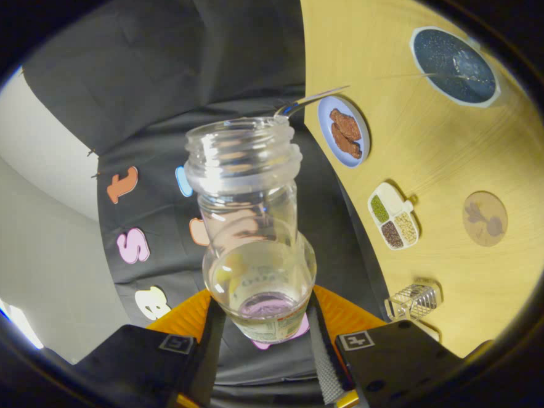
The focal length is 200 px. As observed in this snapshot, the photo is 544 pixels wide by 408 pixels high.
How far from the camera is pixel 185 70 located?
66.9 cm

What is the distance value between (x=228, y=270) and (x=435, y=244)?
0.348 meters

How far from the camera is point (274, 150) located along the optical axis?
7.1 centimetres

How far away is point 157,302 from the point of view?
73.2 centimetres

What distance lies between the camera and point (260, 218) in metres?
0.081

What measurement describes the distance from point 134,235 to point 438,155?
115.4cm

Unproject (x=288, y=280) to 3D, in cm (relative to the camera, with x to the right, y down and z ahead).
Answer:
(0.8, 4.4, 9.4)

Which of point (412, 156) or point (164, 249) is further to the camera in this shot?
point (164, 249)

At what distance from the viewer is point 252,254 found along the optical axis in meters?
0.089

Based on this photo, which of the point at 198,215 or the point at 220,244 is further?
the point at 198,215

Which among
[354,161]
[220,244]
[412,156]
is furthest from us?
[354,161]

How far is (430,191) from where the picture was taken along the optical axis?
9.60 inches

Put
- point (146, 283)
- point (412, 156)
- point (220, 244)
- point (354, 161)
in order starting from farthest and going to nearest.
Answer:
1. point (146, 283)
2. point (354, 161)
3. point (412, 156)
4. point (220, 244)

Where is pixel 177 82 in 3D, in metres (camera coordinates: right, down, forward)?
(-0.449, -0.676, 0.724)

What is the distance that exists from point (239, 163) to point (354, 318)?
10.7cm

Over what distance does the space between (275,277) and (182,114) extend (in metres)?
1.134

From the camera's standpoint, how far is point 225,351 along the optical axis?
629mm

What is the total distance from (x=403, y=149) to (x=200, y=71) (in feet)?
3.008

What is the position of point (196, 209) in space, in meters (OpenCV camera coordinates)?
(-0.322, 0.025, 0.819)

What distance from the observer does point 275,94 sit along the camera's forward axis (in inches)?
36.31

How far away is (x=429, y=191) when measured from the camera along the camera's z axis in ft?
0.817

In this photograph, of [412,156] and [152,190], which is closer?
[412,156]

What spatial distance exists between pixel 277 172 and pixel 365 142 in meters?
0.358
